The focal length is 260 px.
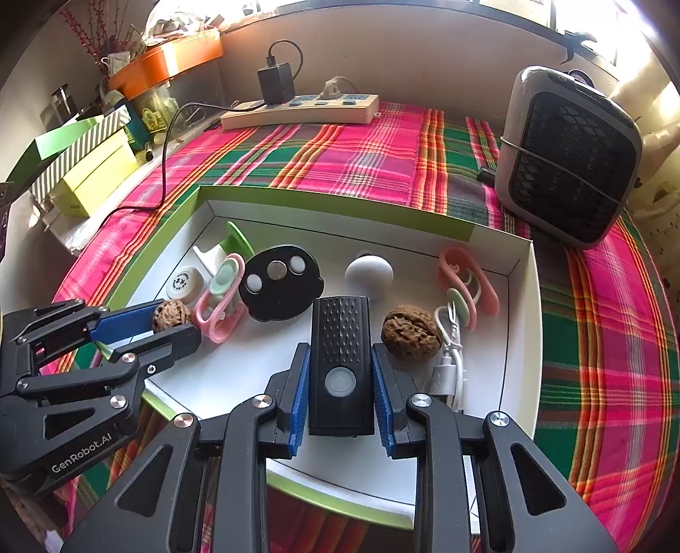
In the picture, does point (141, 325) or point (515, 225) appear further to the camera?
point (515, 225)

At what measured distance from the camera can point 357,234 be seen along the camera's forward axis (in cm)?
16.7

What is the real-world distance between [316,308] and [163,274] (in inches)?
5.13

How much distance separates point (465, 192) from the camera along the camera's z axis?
0.20 meters

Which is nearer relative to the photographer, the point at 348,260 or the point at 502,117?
the point at 348,260

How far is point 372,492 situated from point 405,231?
0.14 m

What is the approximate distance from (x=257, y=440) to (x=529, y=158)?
21.8cm

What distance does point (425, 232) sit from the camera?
0.14 metres

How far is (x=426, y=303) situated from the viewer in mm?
141

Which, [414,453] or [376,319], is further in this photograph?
[376,319]

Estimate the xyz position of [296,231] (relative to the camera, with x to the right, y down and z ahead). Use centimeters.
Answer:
(-2.9, -3.8, 18.1)

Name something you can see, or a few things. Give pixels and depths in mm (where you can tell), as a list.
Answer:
- power strip (302,112): 303 mm
- grey fan heater (565,157)
- white cable (451,366)
- black oval disc (279,283): 134 mm

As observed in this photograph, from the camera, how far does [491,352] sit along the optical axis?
0.12 m

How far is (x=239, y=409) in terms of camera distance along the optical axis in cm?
7.2

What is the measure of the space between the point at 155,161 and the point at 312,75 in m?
0.33

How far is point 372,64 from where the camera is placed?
0.33 metres

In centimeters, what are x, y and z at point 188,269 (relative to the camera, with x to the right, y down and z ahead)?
(-9.6, -1.1, 14.9)

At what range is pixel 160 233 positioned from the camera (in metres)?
0.15
